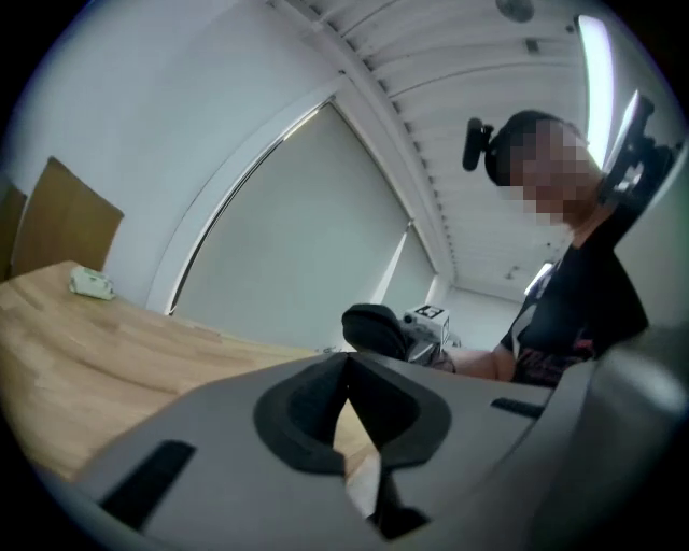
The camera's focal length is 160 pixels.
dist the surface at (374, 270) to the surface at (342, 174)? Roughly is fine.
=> 1.0 m.
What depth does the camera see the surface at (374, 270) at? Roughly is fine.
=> 1.7 m.
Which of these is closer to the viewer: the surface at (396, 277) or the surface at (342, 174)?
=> The surface at (342, 174).
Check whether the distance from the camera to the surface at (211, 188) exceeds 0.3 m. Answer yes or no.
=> Yes.
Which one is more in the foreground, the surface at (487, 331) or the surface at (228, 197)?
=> The surface at (228, 197).
